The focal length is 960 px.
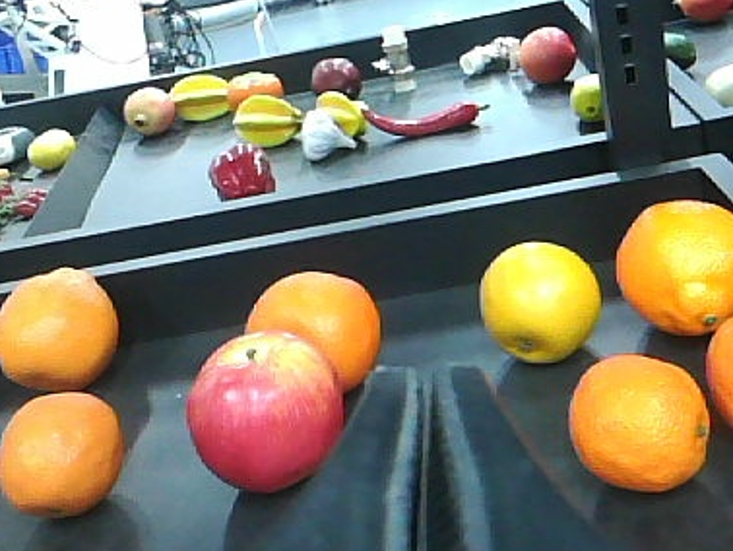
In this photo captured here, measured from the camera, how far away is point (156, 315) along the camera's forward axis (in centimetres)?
84.5

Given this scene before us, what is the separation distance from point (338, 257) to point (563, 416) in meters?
0.27

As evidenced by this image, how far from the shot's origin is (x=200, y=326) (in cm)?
85.0

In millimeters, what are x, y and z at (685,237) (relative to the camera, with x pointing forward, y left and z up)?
(634, -214, 25)

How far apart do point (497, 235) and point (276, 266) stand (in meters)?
0.19

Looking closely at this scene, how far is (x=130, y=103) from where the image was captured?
1.48 meters

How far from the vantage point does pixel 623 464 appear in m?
0.51

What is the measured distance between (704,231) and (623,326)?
0.10 m

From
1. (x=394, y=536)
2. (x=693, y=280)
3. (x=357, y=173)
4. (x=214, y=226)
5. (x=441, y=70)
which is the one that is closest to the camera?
(x=394, y=536)

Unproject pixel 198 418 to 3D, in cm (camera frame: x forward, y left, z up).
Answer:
(59.1, 10.0, -8.5)

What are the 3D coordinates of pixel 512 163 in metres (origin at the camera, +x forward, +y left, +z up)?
(0.884, -0.137, 0.104)

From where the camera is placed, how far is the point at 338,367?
0.66m

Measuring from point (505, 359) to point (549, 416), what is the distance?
8.3 cm

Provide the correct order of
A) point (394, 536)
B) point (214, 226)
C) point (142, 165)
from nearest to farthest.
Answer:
point (394, 536), point (214, 226), point (142, 165)

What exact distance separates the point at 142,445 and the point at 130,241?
0.28 metres

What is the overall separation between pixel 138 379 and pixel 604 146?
45.8cm

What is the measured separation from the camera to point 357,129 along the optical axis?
4.074 feet

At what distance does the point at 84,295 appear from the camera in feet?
2.56

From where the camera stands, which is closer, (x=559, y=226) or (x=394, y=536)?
(x=394, y=536)

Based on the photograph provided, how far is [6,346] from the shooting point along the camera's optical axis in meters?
0.76

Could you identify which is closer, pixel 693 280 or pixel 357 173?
pixel 693 280

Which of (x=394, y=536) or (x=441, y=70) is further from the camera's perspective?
(x=441, y=70)

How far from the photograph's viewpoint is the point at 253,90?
143.8cm
